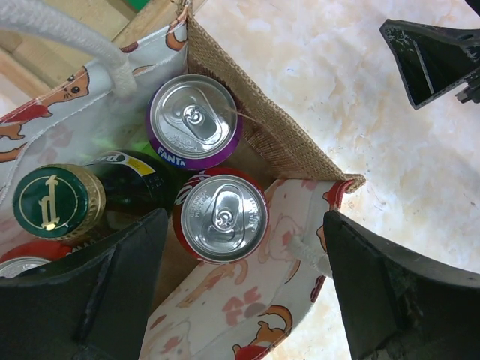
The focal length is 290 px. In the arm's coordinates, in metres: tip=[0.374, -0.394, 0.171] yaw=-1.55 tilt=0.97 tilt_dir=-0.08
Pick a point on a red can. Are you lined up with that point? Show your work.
Red can: pixel (223, 217)
Going straight down, the gripper lands at: (238, 216)
Offset right in the picture ~ -0.010 m
Offset up in the picture ~ -0.001 m
Picture right, in the arm's axes = (cos(yaw), sin(yaw)) = (cos(-1.55), sin(-1.55)) = (0.021, -1.000)
Picture up, in the arm's axes = (-sin(yaw), cos(yaw)) = (1.000, 0.021)
Move = offset right * picture right + offset up * picture up = -0.010 * (0.021, -1.000) + (-0.001) * (1.000, 0.021) = (-0.001, 0.010) m
New position = tip + move = (0.374, -0.394) + (-0.001, 0.010) = (0.373, -0.384) m
Distance to move = sqrt((-0.001)**2 + 0.010**2) = 0.010 m
Lined up (within 0.02 m)? 0.010 < 0.02, so yes
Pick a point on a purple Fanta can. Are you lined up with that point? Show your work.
Purple Fanta can: pixel (193, 121)
Going straight down, the gripper lands at: (238, 216)
Offset right in the picture ~ -0.029 m
Offset up in the picture ~ 0.059 m
Picture right, in the arm's axes = (cos(yaw), sin(yaw)) = (cos(-1.55), sin(-1.55)) = (0.021, -1.000)
Picture up, in the arm's axes = (-sin(yaw), cos(yaw)) = (1.000, 0.021)
Move = offset right * picture right + offset up * picture up = -0.029 * (0.021, -1.000) + 0.059 * (1.000, 0.021) = (0.058, 0.030) m
New position = tip + move = (0.374, -0.394) + (0.058, 0.030) = (0.432, -0.364) m
Distance to move = sqrt(0.058**2 + 0.030**2) = 0.065 m
Lined up (within 0.02 m)? 0.065 >= 0.02, so no
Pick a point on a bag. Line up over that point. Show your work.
Bag: pixel (248, 308)
Going straight down, the gripper lands at: (238, 216)
Offset right in the picture ~ 0.007 m
Offset up in the picture ~ -0.059 m
Picture right, in the arm's axes = (cos(yaw), sin(yaw)) = (cos(-1.55), sin(-1.55)) = (0.021, -1.000)
Picture up, in the arm's axes = (-sin(yaw), cos(yaw)) = (1.000, 0.021)
Move = offset right * picture right + offset up * picture up = 0.007 * (0.021, -1.000) + (-0.059) * (1.000, 0.021) = (-0.059, -0.008) m
New position = tip + move = (0.374, -0.394) + (-0.059, -0.008) = (0.315, -0.402) m
Distance to move = sqrt((-0.059)**2 + (-0.008)**2) = 0.060 m
Already lined up (within 0.02 m)? 0.060 >= 0.02, so no
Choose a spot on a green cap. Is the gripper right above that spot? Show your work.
Green cap: pixel (49, 201)
Going straight down, the gripper lands at: (238, 216)
Offset right in the picture ~ -0.074 m
Offset up in the picture ~ 0.008 m
Picture right, in the arm's axes = (cos(yaw), sin(yaw)) = (cos(-1.55), sin(-1.55)) = (0.021, -1.000)
Picture up, in the arm's axes = (-sin(yaw), cos(yaw)) = (1.000, 0.021)
Move = offset right * picture right + offset up * picture up = -0.074 * (0.021, -1.000) + 0.008 * (1.000, 0.021) = (0.006, 0.074) m
New position = tip + move = (0.374, -0.394) + (0.006, 0.074) = (0.380, -0.320) m
Distance to move = sqrt(0.006**2 + 0.074**2) = 0.074 m
Lined up (within 0.02 m)? 0.074 >= 0.02, so no
